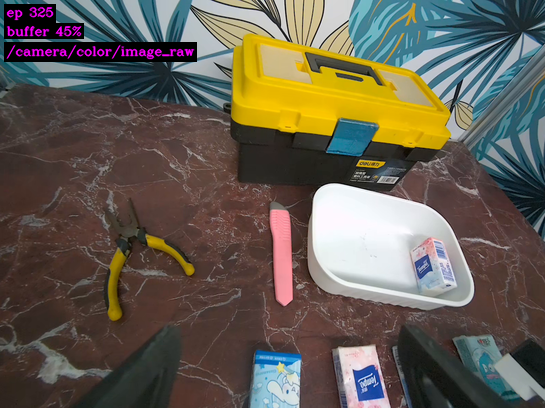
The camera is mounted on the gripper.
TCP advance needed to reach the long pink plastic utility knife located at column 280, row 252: 217 mm
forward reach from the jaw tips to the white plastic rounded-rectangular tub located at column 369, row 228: 300 mm
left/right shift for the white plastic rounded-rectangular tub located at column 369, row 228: Right: 150 mm
